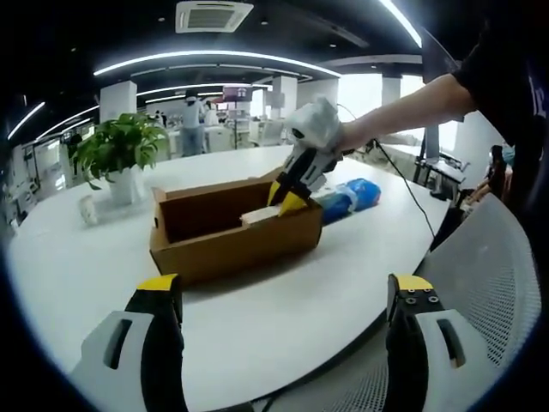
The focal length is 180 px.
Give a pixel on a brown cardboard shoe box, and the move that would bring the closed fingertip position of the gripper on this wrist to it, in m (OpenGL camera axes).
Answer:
[225, 250], offset (-0.081, -0.023, -0.123)

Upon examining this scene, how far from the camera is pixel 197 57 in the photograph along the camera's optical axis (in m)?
3.297

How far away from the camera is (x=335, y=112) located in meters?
0.236

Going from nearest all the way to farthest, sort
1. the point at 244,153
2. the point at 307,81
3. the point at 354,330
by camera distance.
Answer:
the point at 354,330
the point at 244,153
the point at 307,81

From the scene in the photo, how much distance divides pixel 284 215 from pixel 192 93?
2874 mm

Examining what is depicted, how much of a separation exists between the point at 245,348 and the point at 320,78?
7.106m

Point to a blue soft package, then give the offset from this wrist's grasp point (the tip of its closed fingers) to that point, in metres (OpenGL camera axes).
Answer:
(350,197), offset (0.182, 0.054, -0.336)

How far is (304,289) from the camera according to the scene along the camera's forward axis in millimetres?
260

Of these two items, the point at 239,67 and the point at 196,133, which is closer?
the point at 196,133

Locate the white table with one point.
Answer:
(76, 274)

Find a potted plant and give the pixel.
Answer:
(123,154)

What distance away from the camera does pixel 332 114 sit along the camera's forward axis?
0.235 meters

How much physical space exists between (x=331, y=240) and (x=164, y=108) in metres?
7.111

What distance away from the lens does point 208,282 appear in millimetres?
257

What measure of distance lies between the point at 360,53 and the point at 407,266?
4.942 m

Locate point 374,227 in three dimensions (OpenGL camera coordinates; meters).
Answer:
(0.232, -0.073, -0.414)

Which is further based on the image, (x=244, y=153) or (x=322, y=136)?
(x=244, y=153)

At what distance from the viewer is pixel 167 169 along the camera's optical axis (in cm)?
79.2

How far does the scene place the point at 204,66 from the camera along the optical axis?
3880 mm

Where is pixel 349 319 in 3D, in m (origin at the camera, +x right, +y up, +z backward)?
(0.095, -0.172, -0.205)

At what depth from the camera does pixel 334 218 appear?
444mm
